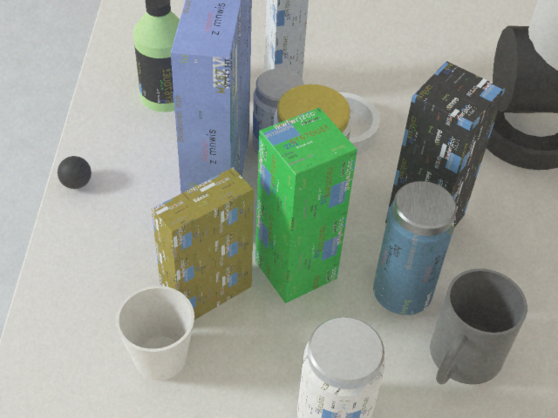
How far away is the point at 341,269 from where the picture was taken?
96.7 cm

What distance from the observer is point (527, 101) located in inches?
39.71

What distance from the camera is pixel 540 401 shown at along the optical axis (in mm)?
869

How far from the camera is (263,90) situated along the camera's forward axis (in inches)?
39.28

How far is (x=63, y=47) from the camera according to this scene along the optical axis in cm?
239.4

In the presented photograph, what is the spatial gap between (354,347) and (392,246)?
14.1 centimetres

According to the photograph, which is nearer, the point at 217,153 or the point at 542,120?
the point at 217,153

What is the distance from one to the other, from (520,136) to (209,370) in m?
0.493

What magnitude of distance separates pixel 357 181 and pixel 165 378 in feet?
1.153

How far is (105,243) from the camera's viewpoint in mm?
977

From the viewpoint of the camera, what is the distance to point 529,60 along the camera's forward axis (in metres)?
0.986

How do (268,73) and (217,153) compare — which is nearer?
(217,153)

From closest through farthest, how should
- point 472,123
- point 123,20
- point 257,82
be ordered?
point 472,123
point 257,82
point 123,20

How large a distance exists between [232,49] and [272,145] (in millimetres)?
96

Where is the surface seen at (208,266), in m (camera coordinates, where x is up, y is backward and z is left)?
(-0.058, -0.861, 0.071)

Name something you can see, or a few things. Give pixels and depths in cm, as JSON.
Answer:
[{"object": "box", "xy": [448, 132], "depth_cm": 85.8}]

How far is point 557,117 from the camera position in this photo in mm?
1048

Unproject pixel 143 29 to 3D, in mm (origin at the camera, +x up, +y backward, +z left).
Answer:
(220, -1040, 165)
